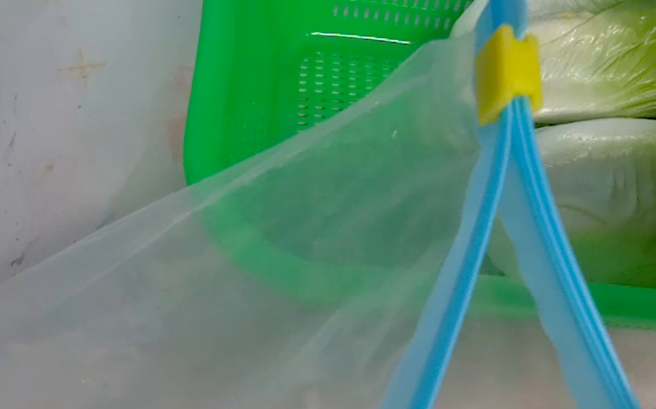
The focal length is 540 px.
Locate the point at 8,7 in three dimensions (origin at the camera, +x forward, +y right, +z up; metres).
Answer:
(0.399, -0.211, 0.117)

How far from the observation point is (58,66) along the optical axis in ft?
1.247

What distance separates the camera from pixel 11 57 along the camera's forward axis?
38.0cm

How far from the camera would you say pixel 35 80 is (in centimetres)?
37.3

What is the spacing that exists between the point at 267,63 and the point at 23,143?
0.508 ft

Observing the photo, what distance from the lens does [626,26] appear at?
0.313 meters

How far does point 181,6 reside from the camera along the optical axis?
417mm

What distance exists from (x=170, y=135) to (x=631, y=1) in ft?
0.915

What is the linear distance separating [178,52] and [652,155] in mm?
299

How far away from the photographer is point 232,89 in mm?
271

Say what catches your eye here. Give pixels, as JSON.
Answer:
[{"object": "green mesh basket", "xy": [230, 83]}, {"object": "yellow slider", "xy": [508, 66]}]

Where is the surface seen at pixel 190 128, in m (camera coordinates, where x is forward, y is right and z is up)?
(0.248, -0.060, 0.028)

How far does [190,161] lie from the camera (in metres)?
0.240

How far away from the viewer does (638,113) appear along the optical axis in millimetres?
321
